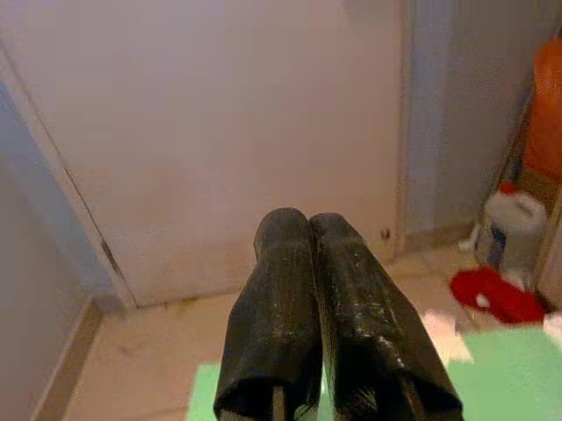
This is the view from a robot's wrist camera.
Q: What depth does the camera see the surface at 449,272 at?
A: 40.6 inches
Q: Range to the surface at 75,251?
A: 39.1 inches
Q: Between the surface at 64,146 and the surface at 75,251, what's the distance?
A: 12.2 inches
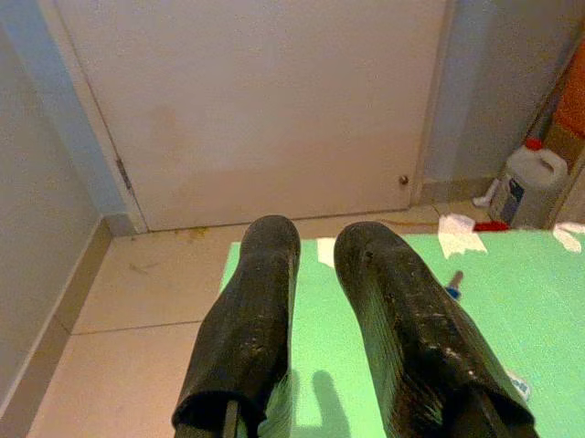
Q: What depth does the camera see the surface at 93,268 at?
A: 40.6 inches
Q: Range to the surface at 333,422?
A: 10.0 inches
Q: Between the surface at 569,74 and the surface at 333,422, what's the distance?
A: 41.3 inches
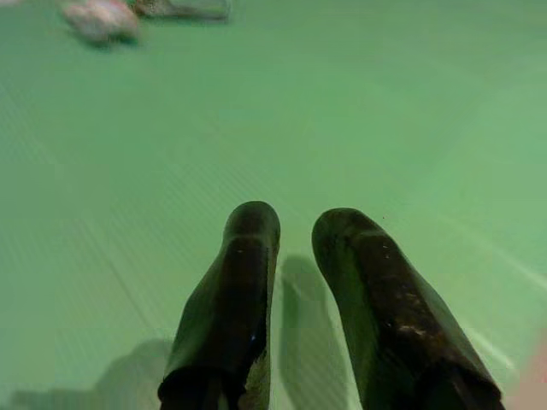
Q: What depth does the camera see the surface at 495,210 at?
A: 6.2 inches
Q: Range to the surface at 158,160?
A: 6.6 inches
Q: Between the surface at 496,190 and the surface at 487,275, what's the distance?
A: 2.1 inches
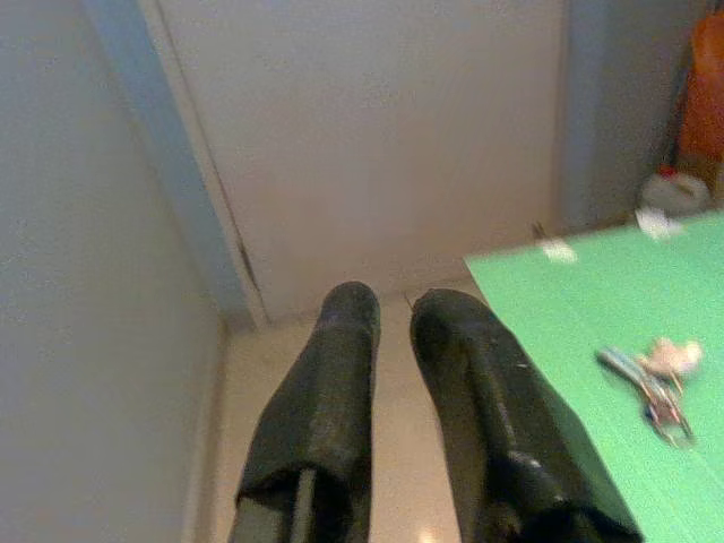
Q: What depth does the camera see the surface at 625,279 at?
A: 19.9 inches
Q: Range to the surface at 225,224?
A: 44.7 inches
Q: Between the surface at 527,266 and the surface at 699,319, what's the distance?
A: 7.2 inches
